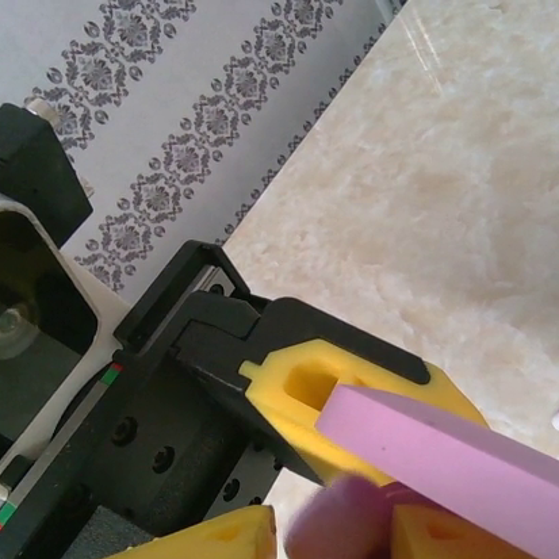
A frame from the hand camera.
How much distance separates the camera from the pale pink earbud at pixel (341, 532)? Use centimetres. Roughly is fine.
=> Roughly 9 cm.
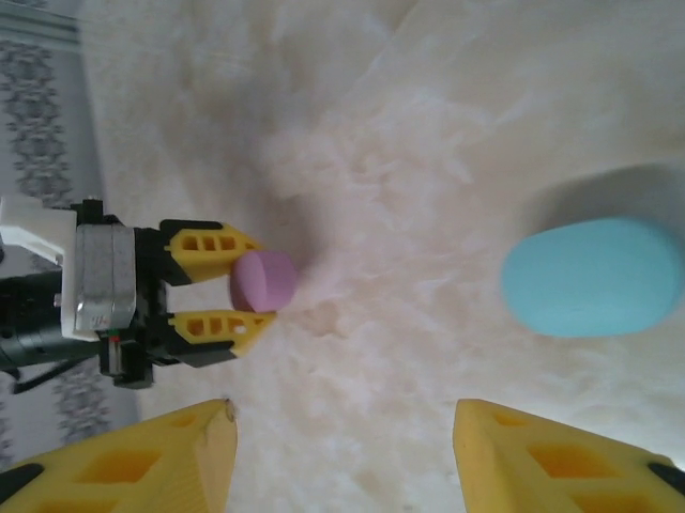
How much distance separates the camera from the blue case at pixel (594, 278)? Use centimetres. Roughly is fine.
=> Roughly 14 cm.
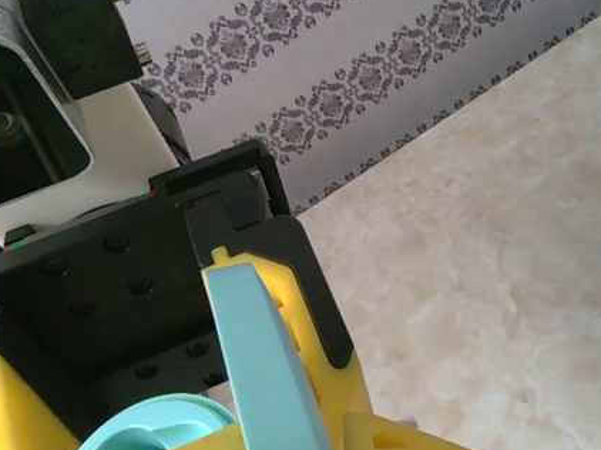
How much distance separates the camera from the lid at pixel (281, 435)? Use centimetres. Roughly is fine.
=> Roughly 6 cm.
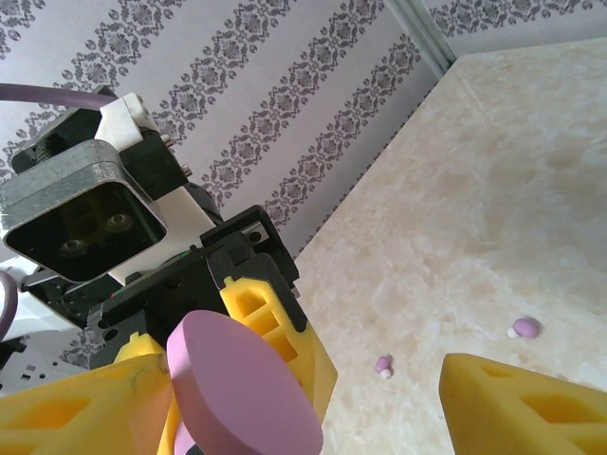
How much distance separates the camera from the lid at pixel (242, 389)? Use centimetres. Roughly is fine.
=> Roughly 9 cm.
